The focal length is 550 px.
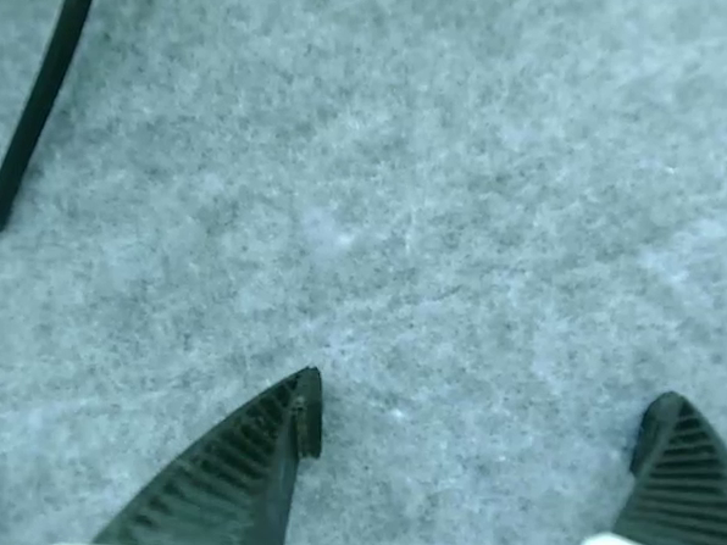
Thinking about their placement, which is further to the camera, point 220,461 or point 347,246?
point 347,246

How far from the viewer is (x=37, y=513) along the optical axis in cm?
13.1

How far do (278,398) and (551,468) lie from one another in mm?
58

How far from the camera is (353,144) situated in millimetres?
123

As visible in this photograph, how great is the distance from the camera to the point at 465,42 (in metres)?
0.120

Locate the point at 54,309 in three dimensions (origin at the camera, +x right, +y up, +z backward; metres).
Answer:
(-0.074, -0.009, -0.133)

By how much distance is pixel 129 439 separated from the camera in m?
0.128

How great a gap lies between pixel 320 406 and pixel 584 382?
0.055 m

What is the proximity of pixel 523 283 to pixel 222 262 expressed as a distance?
2.66 inches

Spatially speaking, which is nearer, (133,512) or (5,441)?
(133,512)

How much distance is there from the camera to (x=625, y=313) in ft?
0.371

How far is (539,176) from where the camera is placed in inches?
4.60

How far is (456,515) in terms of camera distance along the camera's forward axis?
116mm

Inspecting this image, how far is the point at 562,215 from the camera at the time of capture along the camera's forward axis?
0.380 feet

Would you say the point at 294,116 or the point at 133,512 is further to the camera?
the point at 294,116

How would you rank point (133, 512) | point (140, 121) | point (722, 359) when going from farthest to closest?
point (140, 121), point (722, 359), point (133, 512)

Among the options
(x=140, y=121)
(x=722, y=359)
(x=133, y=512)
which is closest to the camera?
(x=133, y=512)

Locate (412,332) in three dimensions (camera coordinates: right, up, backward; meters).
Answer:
(0.011, -0.013, -0.120)

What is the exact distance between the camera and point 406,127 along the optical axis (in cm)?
12.2

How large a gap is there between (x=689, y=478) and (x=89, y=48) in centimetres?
15.4

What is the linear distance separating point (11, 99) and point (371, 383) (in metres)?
0.113

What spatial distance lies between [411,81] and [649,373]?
8.0cm

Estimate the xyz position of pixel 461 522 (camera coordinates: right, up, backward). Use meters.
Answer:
(0.021, -0.053, -0.116)
